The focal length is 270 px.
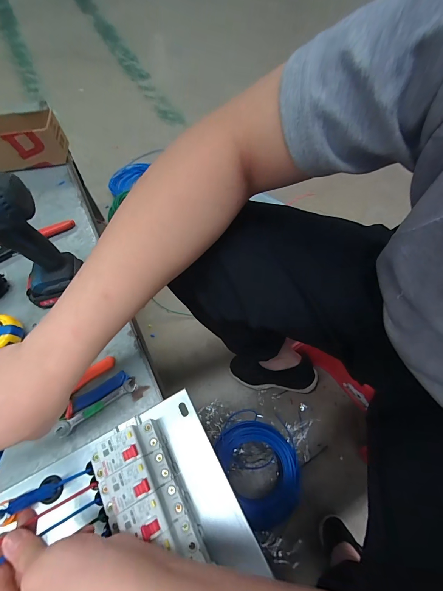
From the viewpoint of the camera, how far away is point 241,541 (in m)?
0.322

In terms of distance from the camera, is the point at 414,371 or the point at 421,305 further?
the point at 414,371

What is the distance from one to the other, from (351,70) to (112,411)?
462 mm

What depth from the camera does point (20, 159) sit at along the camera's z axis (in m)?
0.639

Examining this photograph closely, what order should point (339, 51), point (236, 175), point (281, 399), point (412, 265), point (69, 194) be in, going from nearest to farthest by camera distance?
point (339, 51), point (236, 175), point (412, 265), point (69, 194), point (281, 399)

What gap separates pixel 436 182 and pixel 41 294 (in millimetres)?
535

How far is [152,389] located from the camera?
413 millimetres

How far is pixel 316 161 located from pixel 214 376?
28.40 inches

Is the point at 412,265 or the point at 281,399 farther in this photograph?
the point at 281,399

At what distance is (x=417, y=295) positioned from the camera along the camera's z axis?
291 mm

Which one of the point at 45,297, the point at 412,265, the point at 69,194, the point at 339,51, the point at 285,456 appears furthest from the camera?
the point at 285,456

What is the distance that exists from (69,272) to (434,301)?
49.4 cm

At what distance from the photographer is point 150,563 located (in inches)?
8.92

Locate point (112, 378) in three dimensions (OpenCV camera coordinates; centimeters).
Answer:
(-16.7, 12.6, 41.9)

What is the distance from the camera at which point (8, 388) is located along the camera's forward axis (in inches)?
9.24

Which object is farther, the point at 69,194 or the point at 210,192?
the point at 69,194

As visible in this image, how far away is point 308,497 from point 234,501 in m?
0.492

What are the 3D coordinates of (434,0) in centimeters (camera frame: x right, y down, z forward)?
(13.1, -18.1, 16.8)

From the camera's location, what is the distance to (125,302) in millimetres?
255

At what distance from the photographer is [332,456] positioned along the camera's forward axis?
74.0 cm

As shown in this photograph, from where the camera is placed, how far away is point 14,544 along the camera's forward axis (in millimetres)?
256

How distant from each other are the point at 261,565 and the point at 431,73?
0.471 metres

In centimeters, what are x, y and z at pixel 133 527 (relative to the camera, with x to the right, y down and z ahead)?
(-8.8, 23.1, 27.3)
